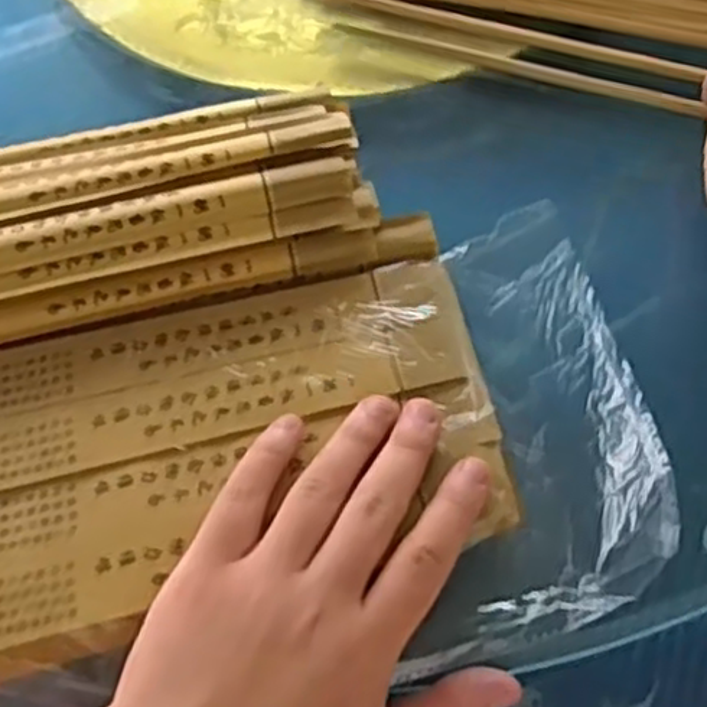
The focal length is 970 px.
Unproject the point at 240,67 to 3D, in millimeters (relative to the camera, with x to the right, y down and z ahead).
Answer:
(-64, -162, 542)

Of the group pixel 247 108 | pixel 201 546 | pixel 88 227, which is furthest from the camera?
pixel 247 108

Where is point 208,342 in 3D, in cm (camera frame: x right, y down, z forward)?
(-6.1, -0.5, 42.2)

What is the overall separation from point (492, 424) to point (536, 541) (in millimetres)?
49

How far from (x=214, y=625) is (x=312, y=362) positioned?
116 mm

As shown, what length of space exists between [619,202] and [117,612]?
309 millimetres

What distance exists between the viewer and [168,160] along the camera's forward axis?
0.431m

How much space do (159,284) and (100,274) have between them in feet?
0.080

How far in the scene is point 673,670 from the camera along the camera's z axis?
0.405m

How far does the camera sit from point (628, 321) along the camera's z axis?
1.558 feet

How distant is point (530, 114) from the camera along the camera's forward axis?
515 millimetres

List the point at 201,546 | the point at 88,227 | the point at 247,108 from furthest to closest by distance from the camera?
the point at 247,108 > the point at 88,227 > the point at 201,546

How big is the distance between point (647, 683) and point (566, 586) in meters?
0.066

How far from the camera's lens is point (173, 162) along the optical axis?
1.413 feet

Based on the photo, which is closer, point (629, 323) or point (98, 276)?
point (98, 276)

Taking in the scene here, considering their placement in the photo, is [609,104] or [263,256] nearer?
[263,256]

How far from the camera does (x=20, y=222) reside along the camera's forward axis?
420mm

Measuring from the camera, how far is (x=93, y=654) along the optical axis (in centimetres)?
38.1

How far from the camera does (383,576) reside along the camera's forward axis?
0.359 m

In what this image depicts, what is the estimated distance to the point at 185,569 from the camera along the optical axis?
0.366m

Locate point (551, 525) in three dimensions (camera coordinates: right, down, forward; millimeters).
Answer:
(80, 68, 390)

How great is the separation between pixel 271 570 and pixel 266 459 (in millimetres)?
45

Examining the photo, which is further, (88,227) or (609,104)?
(609,104)
